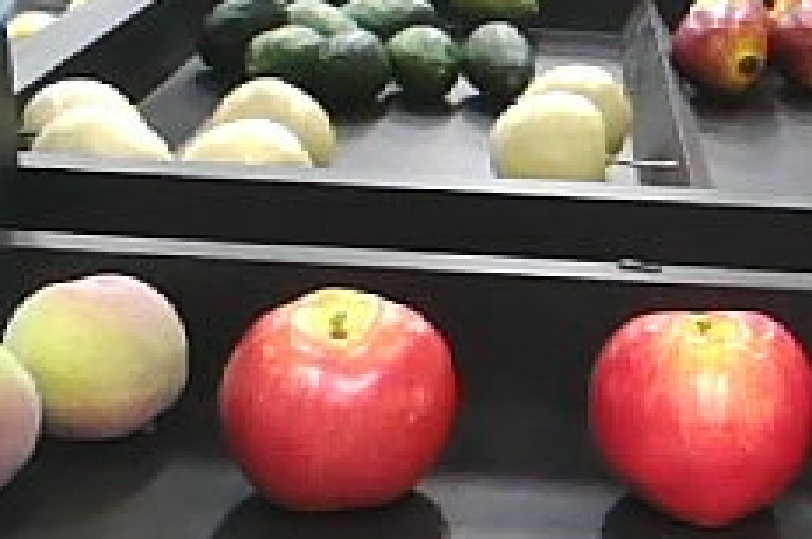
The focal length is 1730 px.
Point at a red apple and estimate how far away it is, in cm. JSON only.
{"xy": [705, 397], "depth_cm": 71.1}
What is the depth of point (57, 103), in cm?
103.7
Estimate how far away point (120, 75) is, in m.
1.264
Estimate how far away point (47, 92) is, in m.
1.056
